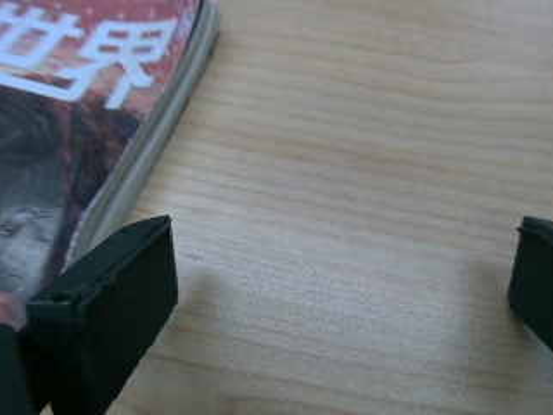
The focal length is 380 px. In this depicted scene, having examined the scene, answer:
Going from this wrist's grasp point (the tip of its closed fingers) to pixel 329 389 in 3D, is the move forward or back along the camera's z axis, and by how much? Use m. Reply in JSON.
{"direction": "back", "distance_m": 0.018}

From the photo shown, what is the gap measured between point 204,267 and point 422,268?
2.44 inches

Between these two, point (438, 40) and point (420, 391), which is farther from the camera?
point (438, 40)

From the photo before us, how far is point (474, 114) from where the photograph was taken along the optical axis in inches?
4.86

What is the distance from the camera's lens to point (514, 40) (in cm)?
13.6

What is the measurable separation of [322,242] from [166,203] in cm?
5.0

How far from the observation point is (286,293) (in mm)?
104

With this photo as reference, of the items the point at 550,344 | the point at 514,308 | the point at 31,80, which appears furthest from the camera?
the point at 31,80

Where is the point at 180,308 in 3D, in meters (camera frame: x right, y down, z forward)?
(-0.026, 0.028, 0.106)

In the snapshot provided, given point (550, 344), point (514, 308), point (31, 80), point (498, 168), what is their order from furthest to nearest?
point (31, 80) > point (498, 168) > point (514, 308) > point (550, 344)

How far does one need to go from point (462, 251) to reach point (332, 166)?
4.7 cm

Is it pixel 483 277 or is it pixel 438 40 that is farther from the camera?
pixel 438 40

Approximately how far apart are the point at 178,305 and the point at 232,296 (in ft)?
0.049

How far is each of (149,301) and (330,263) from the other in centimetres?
5.0

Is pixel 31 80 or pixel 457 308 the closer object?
pixel 457 308

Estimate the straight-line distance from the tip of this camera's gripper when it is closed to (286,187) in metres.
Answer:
0.021

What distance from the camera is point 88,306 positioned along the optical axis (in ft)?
0.195

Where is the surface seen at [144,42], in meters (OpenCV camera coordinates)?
(-0.047, -0.059, 0.139)

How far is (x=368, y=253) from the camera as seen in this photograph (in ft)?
0.349

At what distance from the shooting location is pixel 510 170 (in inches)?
4.46

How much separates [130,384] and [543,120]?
149mm

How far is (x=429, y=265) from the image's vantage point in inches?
4.06

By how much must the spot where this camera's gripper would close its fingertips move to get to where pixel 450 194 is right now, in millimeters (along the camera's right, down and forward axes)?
(35, -10, 1)

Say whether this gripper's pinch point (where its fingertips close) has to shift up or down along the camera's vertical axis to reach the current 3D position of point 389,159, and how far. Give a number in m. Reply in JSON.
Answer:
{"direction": "up", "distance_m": 0.022}

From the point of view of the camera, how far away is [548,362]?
0.089 metres

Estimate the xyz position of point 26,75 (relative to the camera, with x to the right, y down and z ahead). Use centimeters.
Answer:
(-8.7, -4.6, 13.9)

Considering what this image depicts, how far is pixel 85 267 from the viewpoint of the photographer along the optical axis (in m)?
0.068
